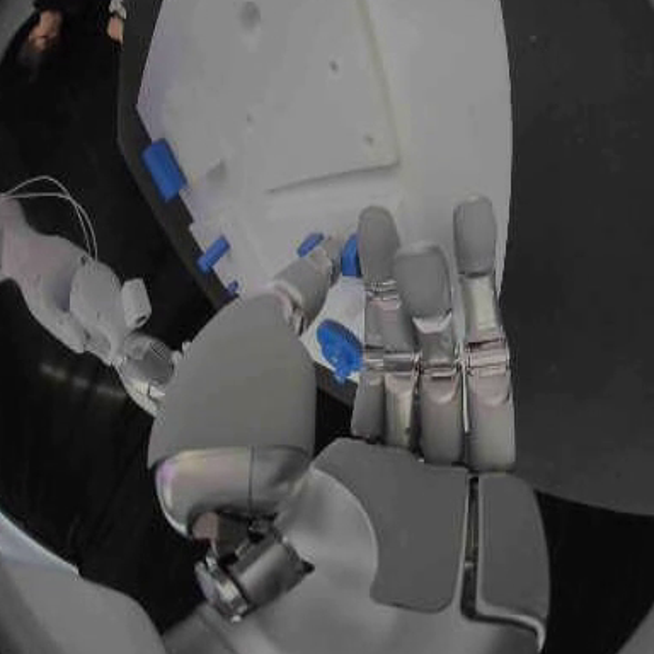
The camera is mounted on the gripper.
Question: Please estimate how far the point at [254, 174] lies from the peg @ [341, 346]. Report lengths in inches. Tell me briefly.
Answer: Approximately 5.8 inches.

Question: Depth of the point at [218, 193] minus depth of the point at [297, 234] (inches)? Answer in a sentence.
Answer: That's about 2.0 inches.

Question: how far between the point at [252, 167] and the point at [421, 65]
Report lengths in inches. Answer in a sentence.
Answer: It comes to 5.3 inches.

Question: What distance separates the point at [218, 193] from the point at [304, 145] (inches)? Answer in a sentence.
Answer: It's about 6.0 inches.

